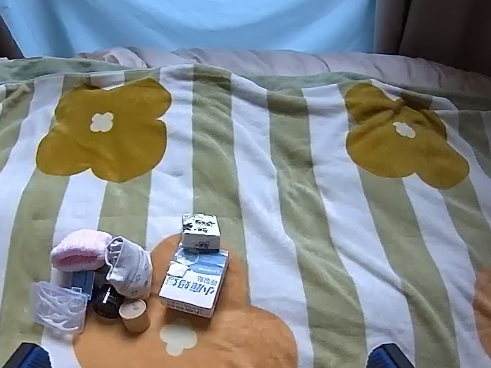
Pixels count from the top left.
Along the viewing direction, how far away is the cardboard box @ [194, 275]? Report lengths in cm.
43.5
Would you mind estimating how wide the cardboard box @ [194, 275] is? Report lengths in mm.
66
